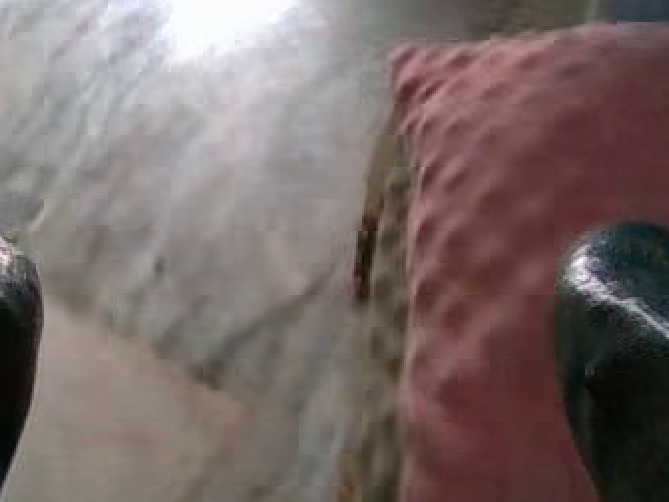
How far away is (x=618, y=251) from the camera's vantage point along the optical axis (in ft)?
0.35

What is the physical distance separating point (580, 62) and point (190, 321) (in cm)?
51.1

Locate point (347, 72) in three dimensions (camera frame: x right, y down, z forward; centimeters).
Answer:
(1.4, -20.4, 95.0)

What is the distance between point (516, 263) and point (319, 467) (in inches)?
17.47

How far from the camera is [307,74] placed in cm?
94.9

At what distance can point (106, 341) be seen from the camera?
2.435 ft

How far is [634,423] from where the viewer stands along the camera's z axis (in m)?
0.08

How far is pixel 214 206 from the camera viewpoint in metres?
0.83

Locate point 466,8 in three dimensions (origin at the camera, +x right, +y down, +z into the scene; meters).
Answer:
(0.157, -0.290, 1.009)

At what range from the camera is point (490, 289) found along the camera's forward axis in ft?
0.88

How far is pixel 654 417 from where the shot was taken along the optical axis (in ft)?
0.26

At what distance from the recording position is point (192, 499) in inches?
25.75

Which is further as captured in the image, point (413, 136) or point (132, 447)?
point (132, 447)

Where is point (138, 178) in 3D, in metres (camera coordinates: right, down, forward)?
(-0.209, -0.077, 0.859)

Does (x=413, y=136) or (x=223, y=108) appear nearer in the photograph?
(x=413, y=136)

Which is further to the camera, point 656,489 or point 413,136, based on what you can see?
point 413,136

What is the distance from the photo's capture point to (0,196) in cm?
84.8

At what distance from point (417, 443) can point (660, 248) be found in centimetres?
16.2

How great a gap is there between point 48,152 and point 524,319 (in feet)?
2.44

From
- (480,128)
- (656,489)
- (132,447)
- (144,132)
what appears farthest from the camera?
(144,132)

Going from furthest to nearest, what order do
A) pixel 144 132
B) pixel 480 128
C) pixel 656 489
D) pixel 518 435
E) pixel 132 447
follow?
pixel 144 132 → pixel 132 447 → pixel 480 128 → pixel 518 435 → pixel 656 489

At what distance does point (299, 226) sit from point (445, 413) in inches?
22.65

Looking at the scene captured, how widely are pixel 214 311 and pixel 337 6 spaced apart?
1.504 feet
